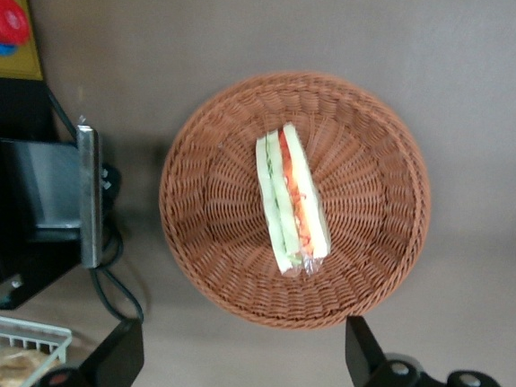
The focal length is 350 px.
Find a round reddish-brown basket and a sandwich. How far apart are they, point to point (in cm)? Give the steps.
Round reddish-brown basket: at (377, 167), depth ≈ 40.1 cm
Sandwich: at (292, 198), depth ≈ 33.2 cm
Difference across the image ≈ 10.6 cm
Depth difference = 40.1 - 33.2 = 6.9 cm
Distance = √(difference across the image² + depth difference²) = √(10.6² + 6.9²) = 12.6 cm
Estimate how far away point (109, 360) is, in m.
0.11
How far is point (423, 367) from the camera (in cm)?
50.0
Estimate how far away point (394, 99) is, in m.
0.39
